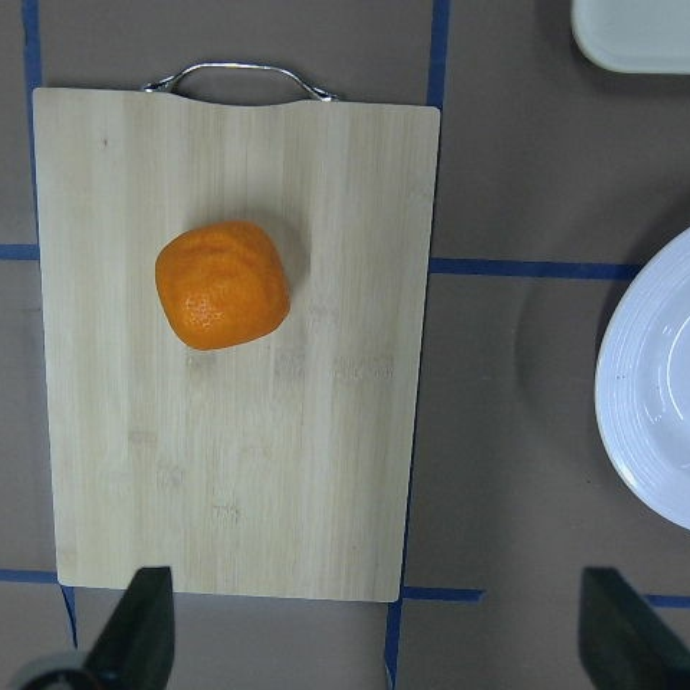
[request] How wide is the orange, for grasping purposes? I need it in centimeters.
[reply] 6.9 cm
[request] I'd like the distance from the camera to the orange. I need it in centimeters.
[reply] 35.1 cm
